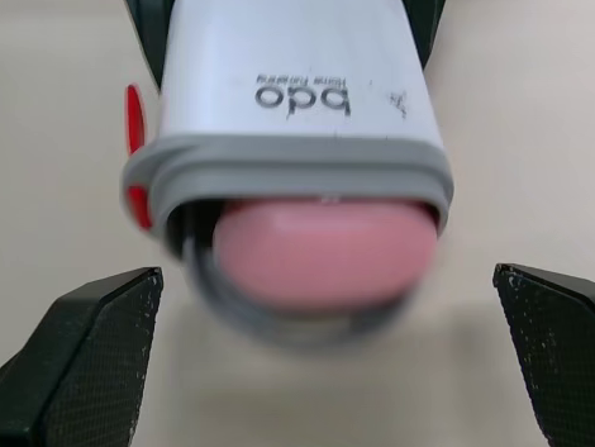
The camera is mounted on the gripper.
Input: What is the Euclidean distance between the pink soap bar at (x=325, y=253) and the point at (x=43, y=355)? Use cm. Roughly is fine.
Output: ~5 cm
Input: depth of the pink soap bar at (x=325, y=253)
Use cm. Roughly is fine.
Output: Estimated at 9 cm.
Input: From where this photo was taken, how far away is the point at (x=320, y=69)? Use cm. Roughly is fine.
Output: Around 11 cm.
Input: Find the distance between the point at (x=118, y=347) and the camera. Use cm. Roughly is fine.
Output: About 8 cm.
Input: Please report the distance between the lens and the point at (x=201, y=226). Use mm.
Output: Somewhere near 104 mm.
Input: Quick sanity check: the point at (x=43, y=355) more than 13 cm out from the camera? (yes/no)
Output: no
